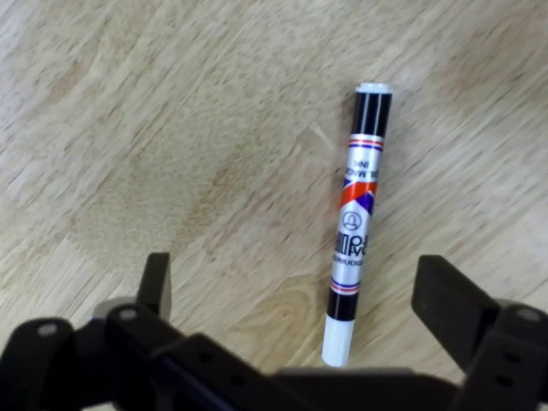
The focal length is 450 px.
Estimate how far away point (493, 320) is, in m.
0.118
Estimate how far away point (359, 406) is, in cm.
8.7
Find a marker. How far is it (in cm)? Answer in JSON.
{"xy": [373, 92], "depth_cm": 19.9}
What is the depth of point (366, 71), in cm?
21.1
